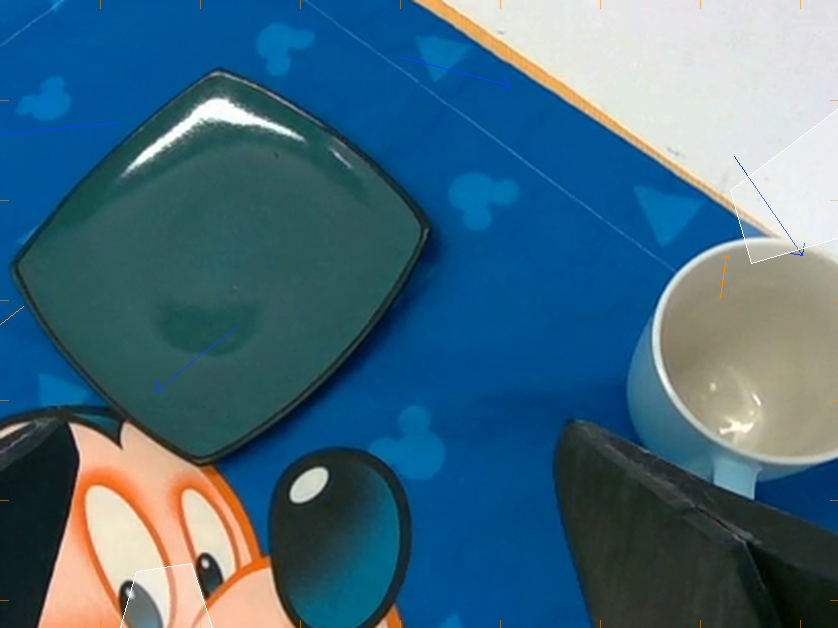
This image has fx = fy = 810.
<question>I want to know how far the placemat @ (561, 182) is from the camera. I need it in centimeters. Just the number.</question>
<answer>41.8</answer>
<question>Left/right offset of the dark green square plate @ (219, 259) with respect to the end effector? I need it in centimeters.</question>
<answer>left 4.9</answer>
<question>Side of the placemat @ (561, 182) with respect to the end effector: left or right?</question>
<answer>right</answer>
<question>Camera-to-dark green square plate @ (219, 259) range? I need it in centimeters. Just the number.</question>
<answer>42.7</answer>
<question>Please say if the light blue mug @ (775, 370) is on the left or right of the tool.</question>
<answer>right</answer>
